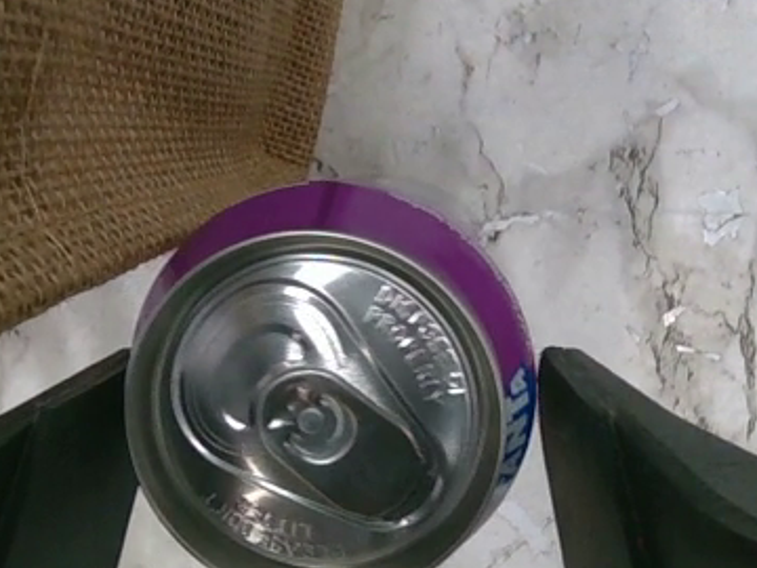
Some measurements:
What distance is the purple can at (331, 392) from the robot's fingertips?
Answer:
I estimate 3.5 cm.
